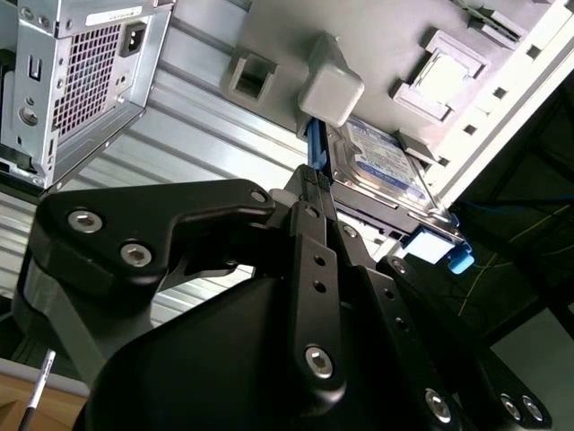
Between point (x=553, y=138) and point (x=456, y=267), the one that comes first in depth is point (x=456, y=267).
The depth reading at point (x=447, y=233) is twenty-three centimetres.
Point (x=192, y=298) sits fifty centimetres from the camera.
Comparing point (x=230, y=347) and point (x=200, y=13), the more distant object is point (x=200, y=13).
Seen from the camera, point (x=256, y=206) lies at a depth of eleven centimetres.
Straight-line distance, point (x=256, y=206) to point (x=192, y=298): forty-three centimetres.
